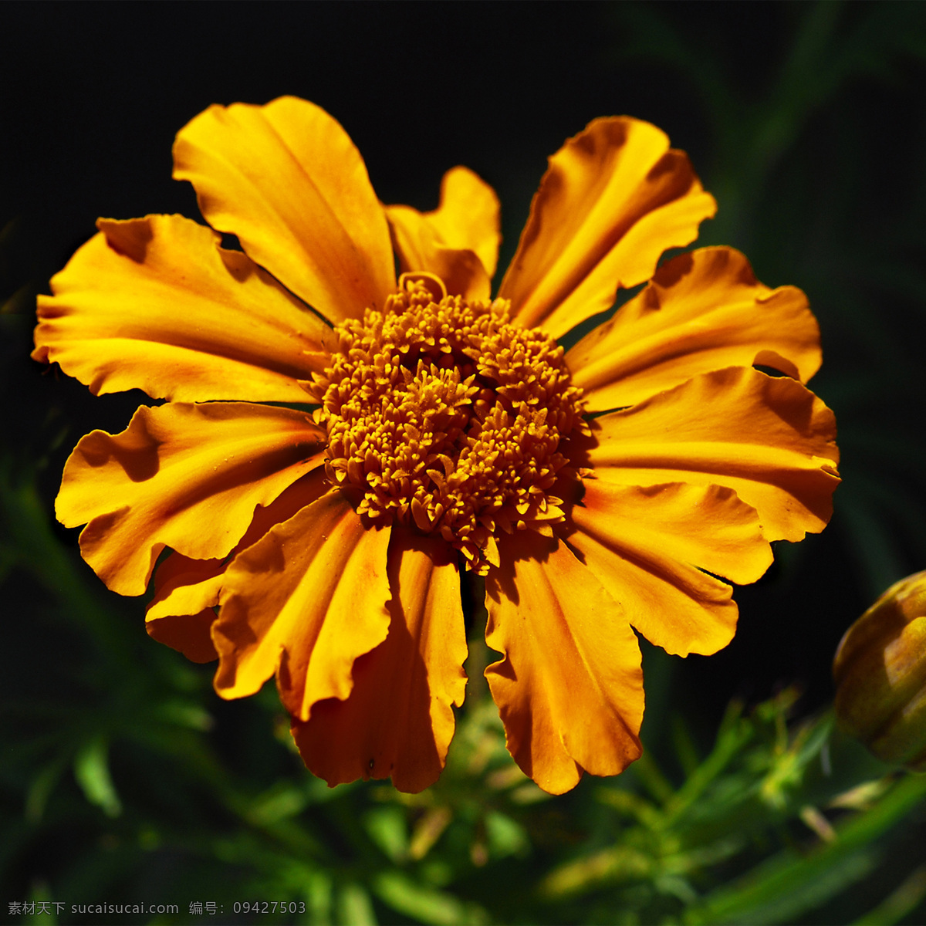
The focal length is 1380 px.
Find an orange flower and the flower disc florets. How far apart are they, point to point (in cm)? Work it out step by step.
Orange flower: at (434, 436), depth ≈ 8.4 cm
Flower disc florets: at (448, 416), depth ≈ 8.5 cm
Gap in the image plane ≈ 0.2 cm
Depth gap = 8.5 − 8.4 = 0.1 cm
Total distance = √(gap in the image plane² + depth gap²) = √(0.2² + 0.1²) = 0.2 cm
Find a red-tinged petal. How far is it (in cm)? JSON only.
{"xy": [177, 319], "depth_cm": 8.5}
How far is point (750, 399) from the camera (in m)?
0.084
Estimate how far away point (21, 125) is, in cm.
13.8
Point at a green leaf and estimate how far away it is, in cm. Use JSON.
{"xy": [96, 777], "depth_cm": 10.5}
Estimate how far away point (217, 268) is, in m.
0.087
